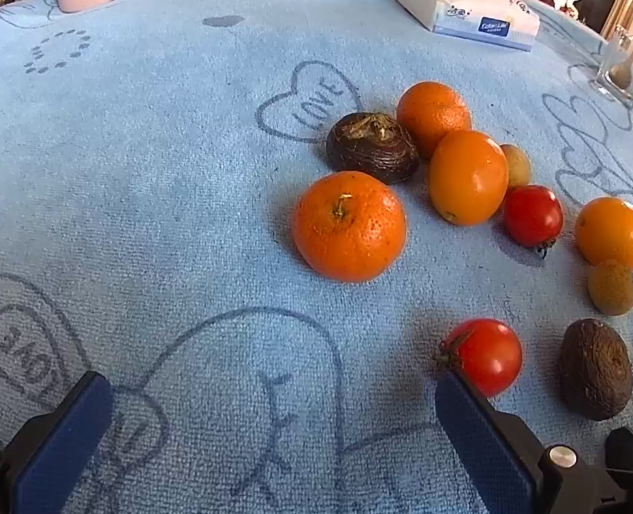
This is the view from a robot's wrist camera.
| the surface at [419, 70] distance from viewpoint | 247 millimetres |
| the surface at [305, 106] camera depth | 205 millimetres |
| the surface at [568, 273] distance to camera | 162 millimetres |
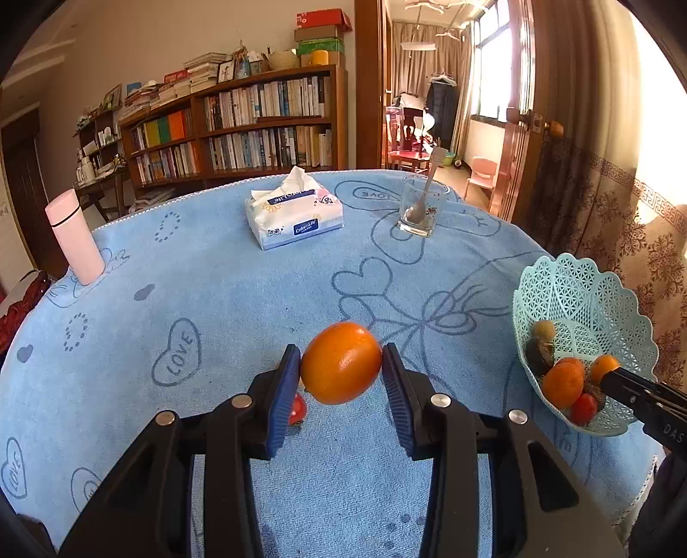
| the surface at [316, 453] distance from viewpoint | 162 millimetres |
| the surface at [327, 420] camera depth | 182 millimetres |
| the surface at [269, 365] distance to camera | 217 millimetres |
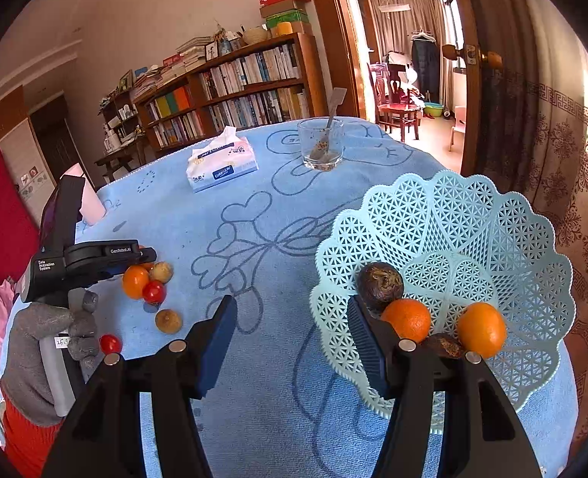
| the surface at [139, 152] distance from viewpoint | 1719 millimetres |
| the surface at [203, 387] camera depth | 64 millimetres |
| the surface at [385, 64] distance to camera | 2080 millimetres |
